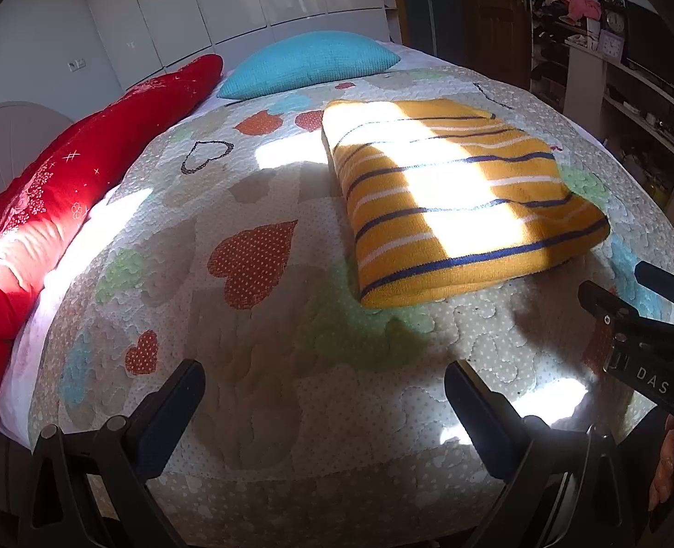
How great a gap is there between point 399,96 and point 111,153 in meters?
0.620

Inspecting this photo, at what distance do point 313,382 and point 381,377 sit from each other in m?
0.041

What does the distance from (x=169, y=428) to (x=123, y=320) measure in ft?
0.720

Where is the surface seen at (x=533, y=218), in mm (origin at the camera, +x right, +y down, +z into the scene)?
(136, -39, 160)

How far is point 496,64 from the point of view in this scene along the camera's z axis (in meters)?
1.835

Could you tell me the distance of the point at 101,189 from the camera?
1.434 feet

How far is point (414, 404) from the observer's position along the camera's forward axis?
147mm

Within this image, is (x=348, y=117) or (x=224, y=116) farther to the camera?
(x=224, y=116)

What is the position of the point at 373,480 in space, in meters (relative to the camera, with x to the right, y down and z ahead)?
(0.022, 0.115, 0.127)

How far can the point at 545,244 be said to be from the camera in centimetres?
15.2

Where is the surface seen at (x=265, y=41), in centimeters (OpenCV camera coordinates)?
(-49.1, -167.6, 148.6)

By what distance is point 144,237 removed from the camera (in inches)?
12.15

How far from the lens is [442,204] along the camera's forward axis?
16.7 centimetres

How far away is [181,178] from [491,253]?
0.446 metres

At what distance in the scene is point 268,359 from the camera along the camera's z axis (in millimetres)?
178

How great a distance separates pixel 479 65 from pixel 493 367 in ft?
10.816

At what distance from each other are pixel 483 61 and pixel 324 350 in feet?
10.668

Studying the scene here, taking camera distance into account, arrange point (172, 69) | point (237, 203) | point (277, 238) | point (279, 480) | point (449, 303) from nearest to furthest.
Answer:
point (279, 480), point (449, 303), point (277, 238), point (237, 203), point (172, 69)

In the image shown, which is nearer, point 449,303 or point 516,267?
point 516,267

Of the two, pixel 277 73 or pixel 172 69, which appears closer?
pixel 277 73

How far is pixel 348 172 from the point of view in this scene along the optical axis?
0.219 metres

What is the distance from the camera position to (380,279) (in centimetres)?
16.3

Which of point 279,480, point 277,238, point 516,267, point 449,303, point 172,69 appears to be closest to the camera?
point 279,480
